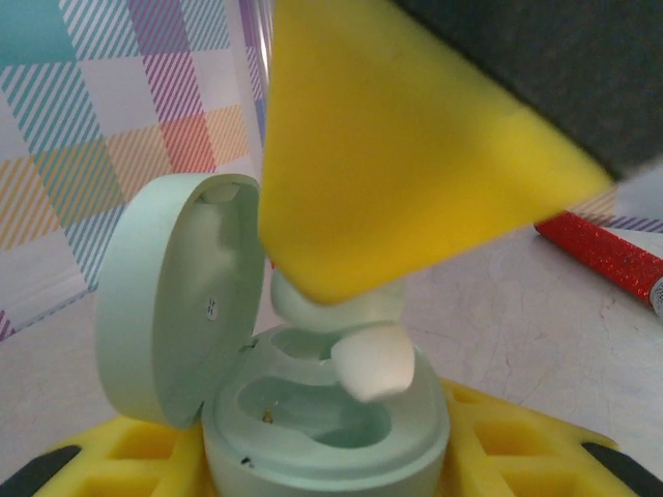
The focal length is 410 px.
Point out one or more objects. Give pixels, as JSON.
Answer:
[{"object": "mint charging case", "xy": [311, 435]}]

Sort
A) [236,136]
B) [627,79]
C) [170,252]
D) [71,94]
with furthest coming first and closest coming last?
[236,136] → [71,94] → [170,252] → [627,79]

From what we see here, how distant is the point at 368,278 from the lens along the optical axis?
48mm

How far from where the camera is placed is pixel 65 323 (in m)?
0.435

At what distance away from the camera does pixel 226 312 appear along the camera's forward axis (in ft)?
0.283

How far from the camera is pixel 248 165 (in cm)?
74.9

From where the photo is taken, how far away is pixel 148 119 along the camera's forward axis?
559 mm

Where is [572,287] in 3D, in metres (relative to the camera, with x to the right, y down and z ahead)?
(0.248, 0.038, 0.405)

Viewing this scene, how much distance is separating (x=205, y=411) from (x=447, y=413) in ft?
0.128

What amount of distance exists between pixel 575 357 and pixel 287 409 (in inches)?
13.05

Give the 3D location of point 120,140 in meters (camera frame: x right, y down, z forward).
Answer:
(-0.268, -0.143, 0.528)

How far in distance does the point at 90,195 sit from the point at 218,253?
0.505 meters

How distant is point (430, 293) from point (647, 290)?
0.187 metres

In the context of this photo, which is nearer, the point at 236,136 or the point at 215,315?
the point at 215,315

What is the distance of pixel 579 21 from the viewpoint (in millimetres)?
29

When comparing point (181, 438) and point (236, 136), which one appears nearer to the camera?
point (181, 438)

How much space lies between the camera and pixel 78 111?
477mm

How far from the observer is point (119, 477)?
0.054m
